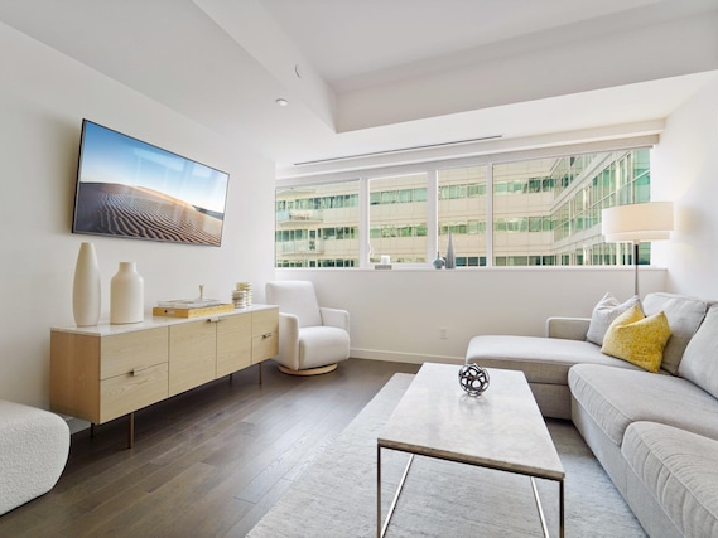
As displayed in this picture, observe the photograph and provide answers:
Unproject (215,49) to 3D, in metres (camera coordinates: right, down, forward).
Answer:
(-0.86, -1.31, 2.03)

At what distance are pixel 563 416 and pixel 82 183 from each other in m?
3.35

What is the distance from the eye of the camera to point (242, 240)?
141 inches

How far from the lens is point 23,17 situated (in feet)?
5.69

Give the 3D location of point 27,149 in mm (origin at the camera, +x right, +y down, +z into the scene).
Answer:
(-1832, -661, 1881)

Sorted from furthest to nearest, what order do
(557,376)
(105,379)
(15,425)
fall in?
(557,376), (105,379), (15,425)

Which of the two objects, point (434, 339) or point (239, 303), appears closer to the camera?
point (239, 303)

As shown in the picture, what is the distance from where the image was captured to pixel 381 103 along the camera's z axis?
302 centimetres

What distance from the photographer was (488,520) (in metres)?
1.34

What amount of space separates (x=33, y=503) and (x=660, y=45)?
431cm

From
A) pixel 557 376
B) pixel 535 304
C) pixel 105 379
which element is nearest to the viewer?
pixel 105 379

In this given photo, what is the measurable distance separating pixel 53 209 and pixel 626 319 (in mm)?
3664

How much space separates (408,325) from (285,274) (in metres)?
1.70

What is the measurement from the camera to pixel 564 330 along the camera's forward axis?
2830 millimetres

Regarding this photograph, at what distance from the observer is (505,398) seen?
1.58 metres

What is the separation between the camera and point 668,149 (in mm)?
2926

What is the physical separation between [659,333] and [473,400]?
1.35 metres

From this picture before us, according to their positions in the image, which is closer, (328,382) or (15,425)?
(15,425)

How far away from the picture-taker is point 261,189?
3847 millimetres

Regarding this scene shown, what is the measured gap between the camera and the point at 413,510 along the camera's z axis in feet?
4.60

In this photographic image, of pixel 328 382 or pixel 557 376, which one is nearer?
pixel 557 376

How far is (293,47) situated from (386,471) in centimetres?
281

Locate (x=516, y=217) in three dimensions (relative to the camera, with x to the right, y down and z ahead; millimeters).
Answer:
(1682, -550, 3618)
